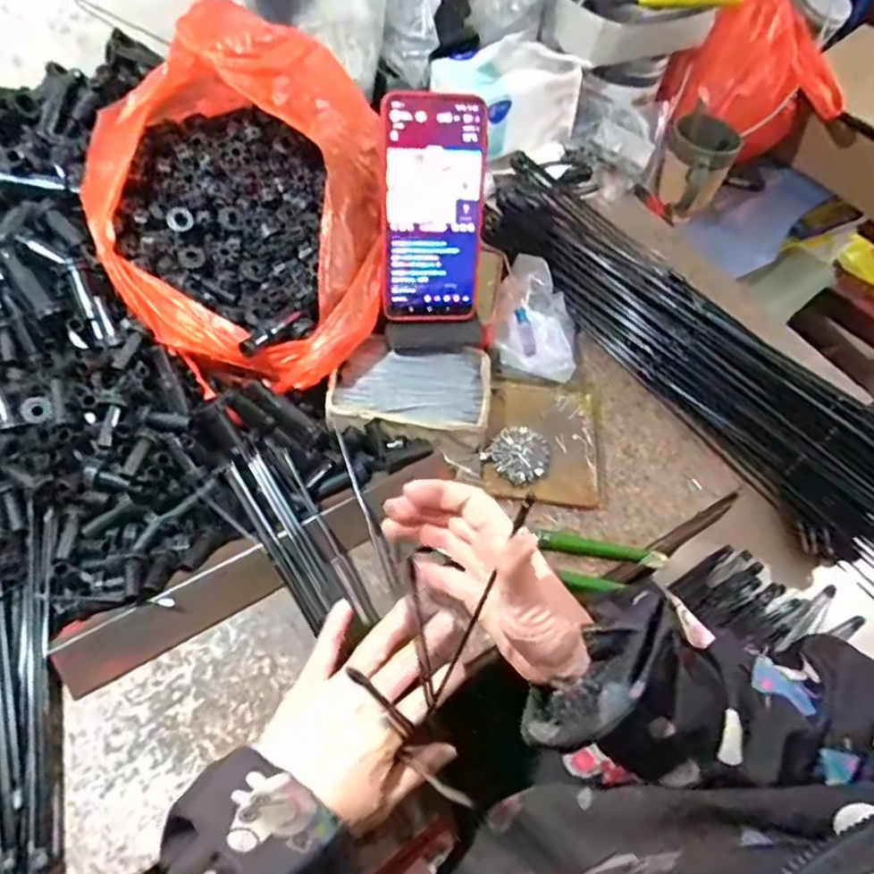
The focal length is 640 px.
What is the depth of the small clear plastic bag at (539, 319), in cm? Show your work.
Opposite edges: (533, 256), (533, 377)
Physical size ≈ 11.0 cm
Size in pixels = 377 − 256 = 121 px
Distance from the camera = focal length × physical size ÷ size in pixels = 640 × 11.0 ÷ 121 = 58.2 cm
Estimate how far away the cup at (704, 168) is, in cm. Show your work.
Opposite edges: (730, 126), (669, 219)
Physical size ≈ 13.5 cm
Size in pixels = √((730 − 669)² + (219 − 126)²) = 111 px
Distance from the camera = focal length × physical size ÷ size in pixels = 640 × 13.5 ÷ 111 = 77.8 cm
